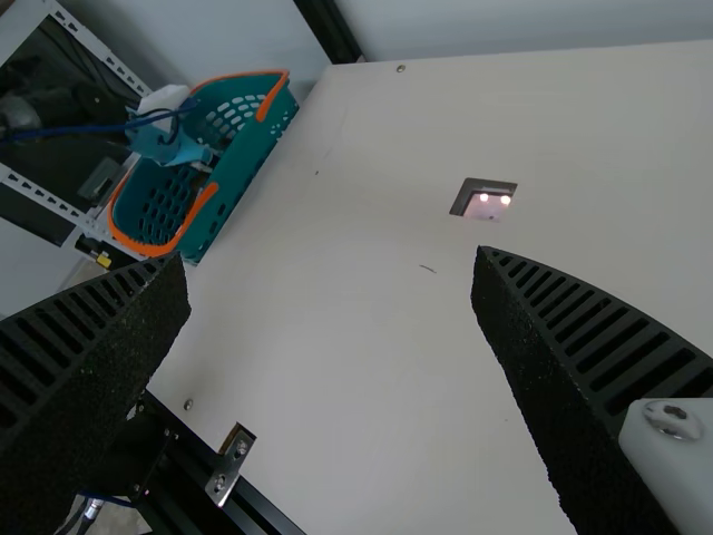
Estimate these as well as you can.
Input: What depth does the camera see pixel column 59, row 194 at?
(1) 42.3 in (2) 21.6 in
Output: 1
Input: depth from camera for pixel column 364, row 117
(1) 25.3 in (2) 11.8 in
Output: 1
Input: I need the depth offset of pixel column 62, row 268 relative to pixel column 179, row 18, please.
(1) 24.6 in (2) 44.2 in (3) 13.7 in
Output: 2
Input: Next, the distance between pixel column 179, row 18 and pixel column 59, row 194.
(1) 20.5 in (2) 11.5 in (3) 6.4 in
Output: 1
Input: So which is further, pixel column 504, row 181 or pixel column 127, row 224?
(1) pixel column 127, row 224 (2) pixel column 504, row 181
Output: 1
